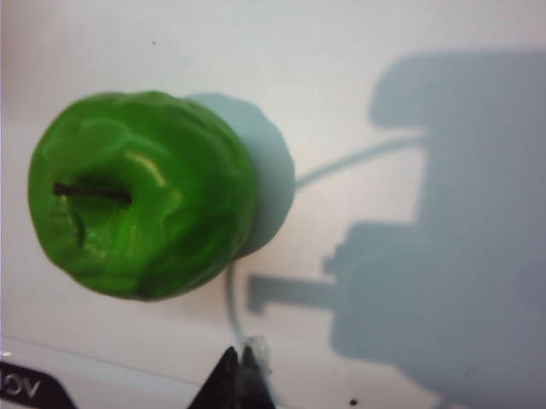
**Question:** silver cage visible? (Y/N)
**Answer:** N.

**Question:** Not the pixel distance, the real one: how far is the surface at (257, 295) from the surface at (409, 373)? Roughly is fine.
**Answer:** Taking depth into account, the surface at (257, 295) and the surface at (409, 373) are 77 millimeters apart.

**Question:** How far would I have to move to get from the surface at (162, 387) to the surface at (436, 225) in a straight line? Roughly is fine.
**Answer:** A straight line from the surface at (162, 387) to the surface at (436, 225) would be 164 millimeters long.

